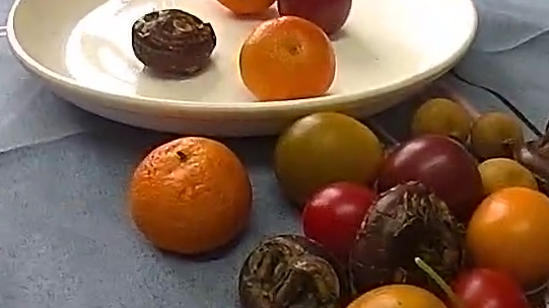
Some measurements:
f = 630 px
Starting above the big round orange at (513, 232), does the gripper need to move left in the image to reach the orange fruit at (187, 190)? Answer in JSON.

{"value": "yes"}

Suppose the picture is reflected across a vertical line. Would the big round orange at (513, 232) then sit to the left or right of the orange fruit at (187, 190)? Answer in JSON.

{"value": "left"}

Which way should a virtual pan shift the view, left or right, so that the white round ceramic plate at (412, 21) drifts toward the edge? Answer in JSON.

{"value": "left"}

